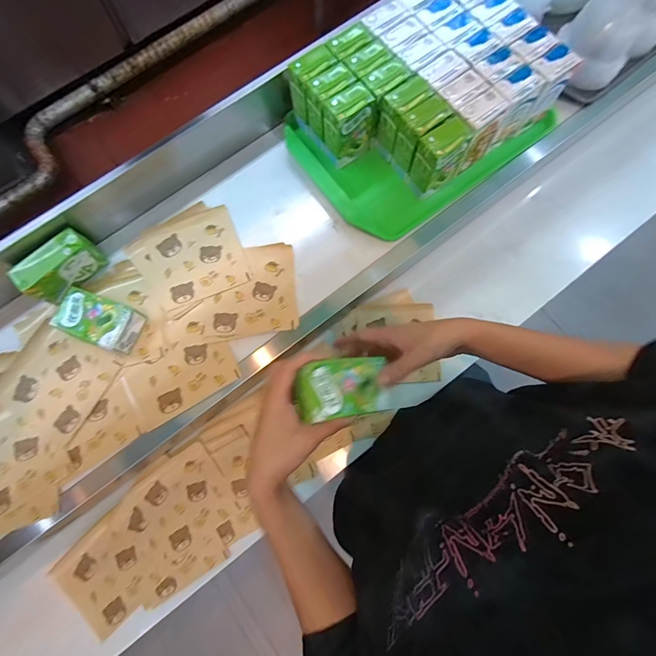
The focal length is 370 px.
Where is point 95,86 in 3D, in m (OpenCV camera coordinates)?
(-0.974, -1.011, 1.532)

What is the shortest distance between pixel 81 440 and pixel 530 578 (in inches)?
22.37

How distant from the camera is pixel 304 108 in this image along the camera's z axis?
0.572 m

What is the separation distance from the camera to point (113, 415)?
533 millimetres

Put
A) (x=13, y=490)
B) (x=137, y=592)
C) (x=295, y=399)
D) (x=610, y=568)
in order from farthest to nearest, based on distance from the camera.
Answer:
(x=137, y=592), (x=13, y=490), (x=295, y=399), (x=610, y=568)

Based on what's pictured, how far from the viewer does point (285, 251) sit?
584 mm

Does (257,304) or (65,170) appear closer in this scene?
(257,304)

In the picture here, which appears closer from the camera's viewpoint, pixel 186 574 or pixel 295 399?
pixel 295 399

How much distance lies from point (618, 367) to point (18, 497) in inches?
30.14

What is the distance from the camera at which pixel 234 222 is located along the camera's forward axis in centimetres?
59.4

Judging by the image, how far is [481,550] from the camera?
0.241 meters

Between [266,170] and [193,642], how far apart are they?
1.880 m

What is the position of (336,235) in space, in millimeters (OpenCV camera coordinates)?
(14, -148, 583)

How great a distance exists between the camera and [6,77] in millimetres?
1392

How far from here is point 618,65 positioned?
0.596m

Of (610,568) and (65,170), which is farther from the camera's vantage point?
(65,170)

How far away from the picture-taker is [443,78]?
1.704ft

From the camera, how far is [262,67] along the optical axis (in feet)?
5.819

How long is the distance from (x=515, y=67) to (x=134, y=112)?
1638 mm

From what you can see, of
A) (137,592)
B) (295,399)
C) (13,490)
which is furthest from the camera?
(137,592)

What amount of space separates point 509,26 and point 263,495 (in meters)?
0.713

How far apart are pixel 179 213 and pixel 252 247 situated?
136 mm

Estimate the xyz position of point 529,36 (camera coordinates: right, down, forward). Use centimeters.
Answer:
(29.8, -43.3, 54.2)
